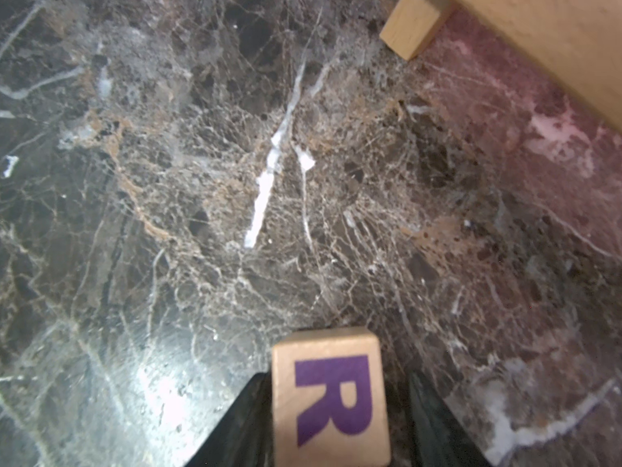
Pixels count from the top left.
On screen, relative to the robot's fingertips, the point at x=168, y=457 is lower.
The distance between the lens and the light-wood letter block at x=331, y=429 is 2.8 inches.
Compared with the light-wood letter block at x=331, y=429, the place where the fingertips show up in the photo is higher.
